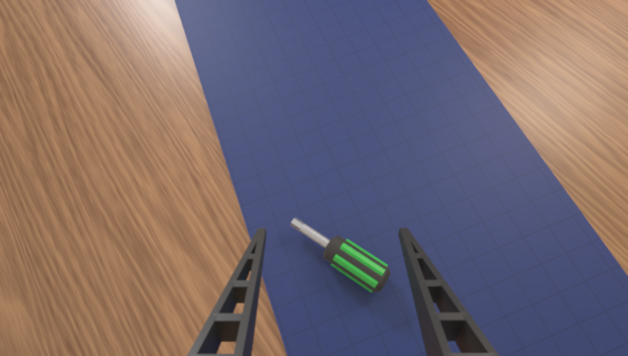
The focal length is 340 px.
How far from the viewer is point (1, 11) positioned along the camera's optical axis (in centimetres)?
42.4

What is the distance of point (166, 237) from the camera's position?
0.985 feet

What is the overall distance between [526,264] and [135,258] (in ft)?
1.066

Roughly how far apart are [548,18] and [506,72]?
86 millimetres

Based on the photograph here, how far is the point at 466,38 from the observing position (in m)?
0.356

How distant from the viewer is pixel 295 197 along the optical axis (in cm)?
30.2

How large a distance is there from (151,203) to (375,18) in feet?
0.985

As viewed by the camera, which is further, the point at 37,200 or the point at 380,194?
the point at 37,200

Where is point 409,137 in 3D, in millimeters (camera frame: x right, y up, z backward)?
(89, 38, -316)

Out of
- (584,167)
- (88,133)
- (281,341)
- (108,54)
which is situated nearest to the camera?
(281,341)

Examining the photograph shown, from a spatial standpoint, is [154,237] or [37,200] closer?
[154,237]

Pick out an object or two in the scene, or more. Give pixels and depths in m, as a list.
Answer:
- screwdriver (349,258): 0.257 m

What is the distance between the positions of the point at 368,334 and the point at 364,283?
3.9cm

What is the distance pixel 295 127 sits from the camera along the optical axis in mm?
329

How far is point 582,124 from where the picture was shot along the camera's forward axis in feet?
1.018

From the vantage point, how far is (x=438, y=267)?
27.2 cm

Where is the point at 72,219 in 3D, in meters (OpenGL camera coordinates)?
(-0.223, -0.039, -0.313)

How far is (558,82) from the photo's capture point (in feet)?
1.076
